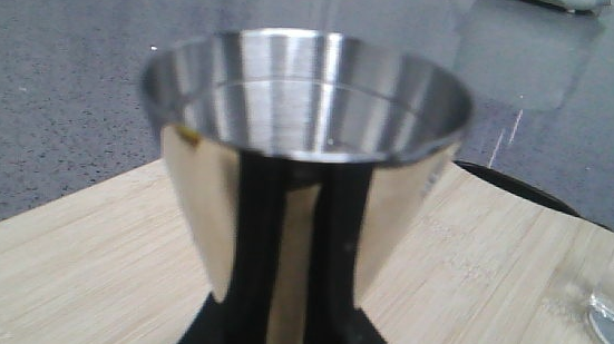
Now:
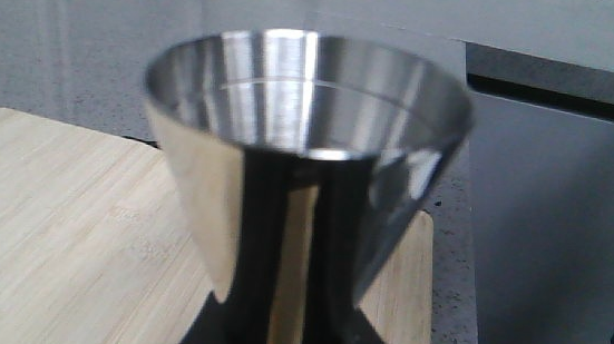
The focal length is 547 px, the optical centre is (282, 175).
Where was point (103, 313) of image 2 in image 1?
[425, 319]
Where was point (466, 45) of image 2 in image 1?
out of view
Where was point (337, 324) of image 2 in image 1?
on the gripper
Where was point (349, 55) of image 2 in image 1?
moved
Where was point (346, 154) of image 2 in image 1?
moved
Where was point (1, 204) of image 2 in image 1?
hidden
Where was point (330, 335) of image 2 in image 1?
on the gripper
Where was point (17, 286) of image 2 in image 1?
hidden
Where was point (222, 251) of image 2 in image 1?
moved
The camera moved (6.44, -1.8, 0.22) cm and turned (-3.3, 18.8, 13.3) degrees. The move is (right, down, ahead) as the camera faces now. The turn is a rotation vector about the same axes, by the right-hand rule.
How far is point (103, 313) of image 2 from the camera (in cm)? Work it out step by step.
In image 1: (425, 319)
Lens distortion: small
Without the rotation = (425, 319) rotated by (3.3, -18.8, -13.3) degrees = (267, 266)
Parallax in x = 267 - 103 = 164 px
Pixels from centre = 267 - 282 = -15 px
Depth = (focal length × move right - pixels from centre × move ahead) / parallax = (547 × 6.44 - (-15) × 0.22) / 164 = (3522.68 - (-3.3)) / 164 = 3525.98 / 164 = 21.5 cm
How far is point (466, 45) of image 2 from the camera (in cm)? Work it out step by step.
In image 1: out of view, so can't triangulate
Depth by eye ≈ 69.9 cm
